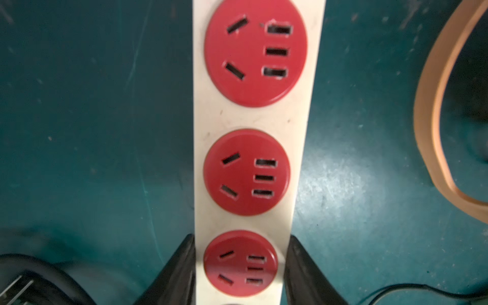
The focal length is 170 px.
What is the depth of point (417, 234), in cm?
13.8
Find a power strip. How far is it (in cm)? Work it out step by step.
Position in the image: (268, 115)
Edges: (194, 152), (302, 152)
Apparent size = 302 - 194 = 108 px
Real size ~ 4.5 cm
Depth = focal length * real size / apparent size = 170 * 4.5 / 108 = 7.1 cm
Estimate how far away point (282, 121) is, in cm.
6.8
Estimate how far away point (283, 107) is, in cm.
6.7
